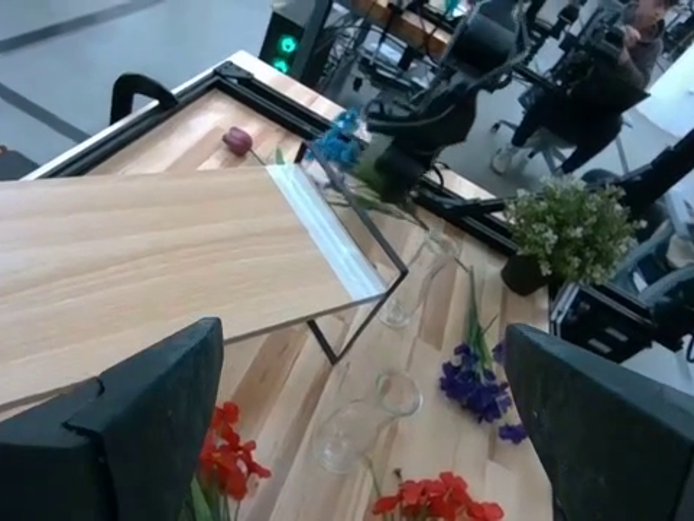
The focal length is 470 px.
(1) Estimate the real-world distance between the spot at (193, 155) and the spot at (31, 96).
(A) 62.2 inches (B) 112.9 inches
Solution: A
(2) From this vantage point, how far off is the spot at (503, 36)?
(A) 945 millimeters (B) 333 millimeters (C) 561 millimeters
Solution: C
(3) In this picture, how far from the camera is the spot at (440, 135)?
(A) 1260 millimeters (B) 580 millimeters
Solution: B
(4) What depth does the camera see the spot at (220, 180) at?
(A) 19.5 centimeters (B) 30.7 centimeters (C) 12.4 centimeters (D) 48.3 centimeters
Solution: D
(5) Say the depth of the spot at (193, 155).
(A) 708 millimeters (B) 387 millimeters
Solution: A
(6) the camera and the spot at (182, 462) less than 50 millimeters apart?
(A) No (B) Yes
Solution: A
